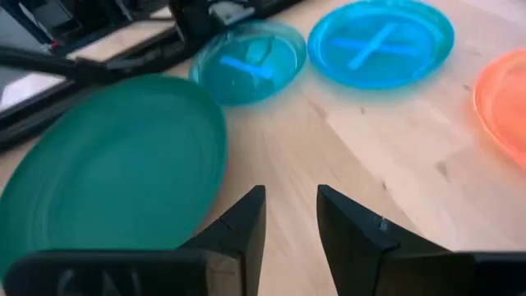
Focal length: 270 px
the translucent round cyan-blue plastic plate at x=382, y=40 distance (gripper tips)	28.0 centimetres
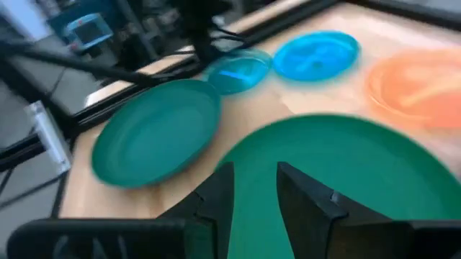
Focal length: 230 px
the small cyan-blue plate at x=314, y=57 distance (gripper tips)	39.9 centimetres
